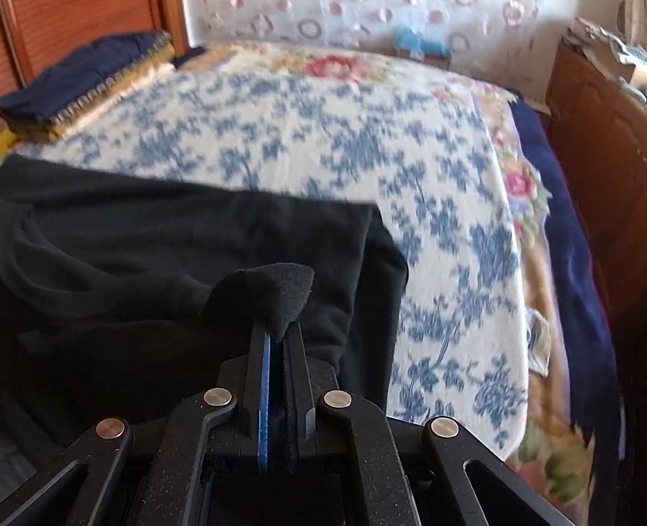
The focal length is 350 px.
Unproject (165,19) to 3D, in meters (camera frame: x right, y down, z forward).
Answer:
(-0.648, -1.051, 1.106)

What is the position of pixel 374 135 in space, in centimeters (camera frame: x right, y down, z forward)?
(6.0, -14.2, 36.8)

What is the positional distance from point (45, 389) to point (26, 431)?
3.2 cm

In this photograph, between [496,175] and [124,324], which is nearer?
[124,324]

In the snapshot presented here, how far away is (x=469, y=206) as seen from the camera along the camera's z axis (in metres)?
0.295

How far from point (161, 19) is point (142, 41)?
0.992 meters

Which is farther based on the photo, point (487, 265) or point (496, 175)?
point (496, 175)

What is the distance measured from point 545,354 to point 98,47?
899 mm

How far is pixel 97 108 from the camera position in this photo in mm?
400

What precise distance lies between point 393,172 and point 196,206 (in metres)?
0.186

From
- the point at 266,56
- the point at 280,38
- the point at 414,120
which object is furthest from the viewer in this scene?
the point at 280,38

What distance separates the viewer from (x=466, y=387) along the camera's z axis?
0.623ft

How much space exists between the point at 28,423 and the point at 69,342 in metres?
0.064

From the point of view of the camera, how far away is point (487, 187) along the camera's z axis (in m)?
0.317

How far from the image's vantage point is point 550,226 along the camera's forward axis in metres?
0.681

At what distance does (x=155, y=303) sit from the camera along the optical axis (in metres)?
0.170

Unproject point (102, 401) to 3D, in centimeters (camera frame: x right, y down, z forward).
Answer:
(-11.6, 7.8, 14.9)

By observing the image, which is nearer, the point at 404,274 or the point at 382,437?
the point at 382,437

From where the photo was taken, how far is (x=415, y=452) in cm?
6.9

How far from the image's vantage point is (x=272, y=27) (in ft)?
6.107

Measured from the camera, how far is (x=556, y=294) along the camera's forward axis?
546 mm

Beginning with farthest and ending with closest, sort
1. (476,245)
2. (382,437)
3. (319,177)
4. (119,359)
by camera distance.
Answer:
(319,177), (476,245), (119,359), (382,437)

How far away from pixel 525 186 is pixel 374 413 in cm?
90.1
